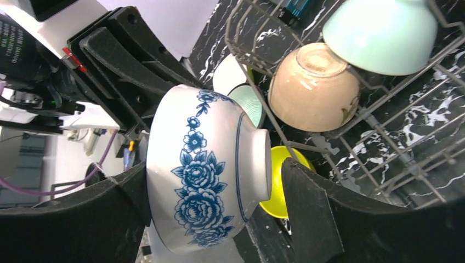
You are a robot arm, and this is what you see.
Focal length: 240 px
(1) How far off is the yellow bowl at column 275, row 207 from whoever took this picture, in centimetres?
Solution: approx. 39.3 centimetres
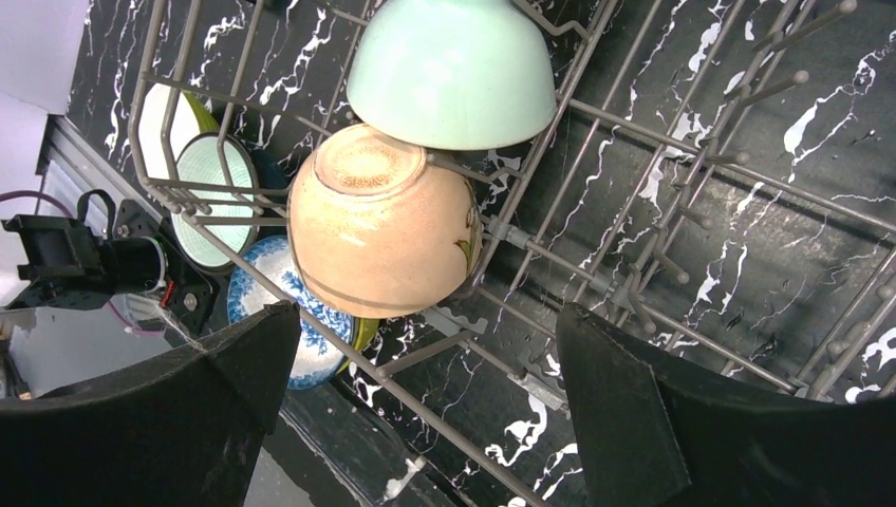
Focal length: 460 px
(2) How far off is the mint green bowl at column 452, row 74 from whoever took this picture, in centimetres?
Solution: approx. 21.6 centimetres
